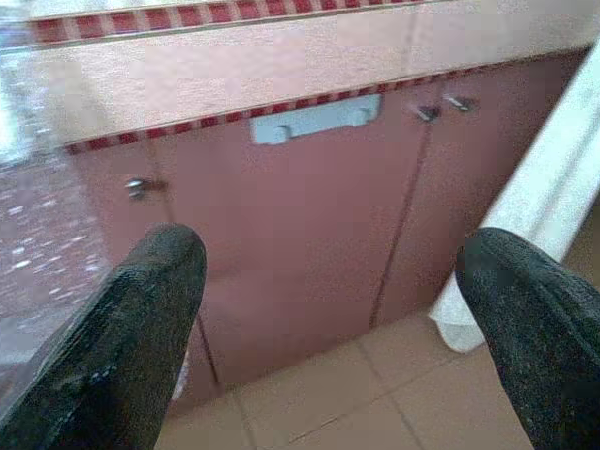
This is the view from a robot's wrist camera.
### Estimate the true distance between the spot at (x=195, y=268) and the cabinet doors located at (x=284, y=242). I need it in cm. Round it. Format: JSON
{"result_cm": 46}

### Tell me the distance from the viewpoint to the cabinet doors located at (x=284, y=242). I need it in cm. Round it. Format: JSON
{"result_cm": 55}

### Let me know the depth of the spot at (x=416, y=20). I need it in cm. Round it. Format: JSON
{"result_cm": 33}

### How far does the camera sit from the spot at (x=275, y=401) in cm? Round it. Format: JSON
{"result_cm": 84}

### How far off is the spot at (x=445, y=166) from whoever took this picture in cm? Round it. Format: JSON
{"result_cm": 59}

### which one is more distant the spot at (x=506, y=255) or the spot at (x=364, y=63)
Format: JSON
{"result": "spot at (x=364, y=63)"}

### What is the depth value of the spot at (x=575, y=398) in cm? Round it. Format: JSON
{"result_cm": 6}

